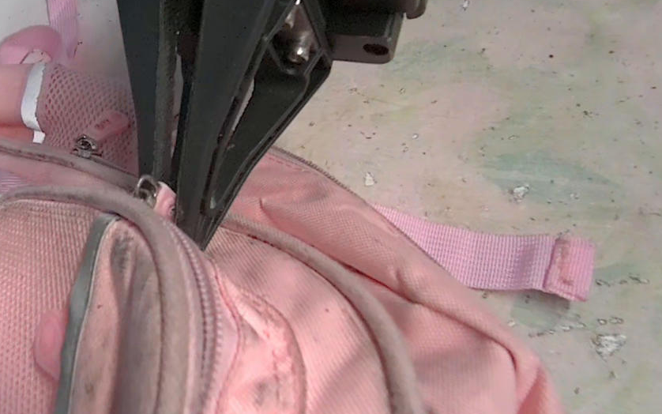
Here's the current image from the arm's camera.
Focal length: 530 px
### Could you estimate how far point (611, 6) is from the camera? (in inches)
That's 12.8 inches.

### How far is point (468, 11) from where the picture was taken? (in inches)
That's 13.1 inches.

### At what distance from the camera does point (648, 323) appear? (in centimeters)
25.6 centimeters.

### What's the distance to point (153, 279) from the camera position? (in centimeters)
Maybe 11.1 centimeters.

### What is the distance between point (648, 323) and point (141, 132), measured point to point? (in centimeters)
20.9 centimeters

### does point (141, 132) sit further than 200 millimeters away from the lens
No.

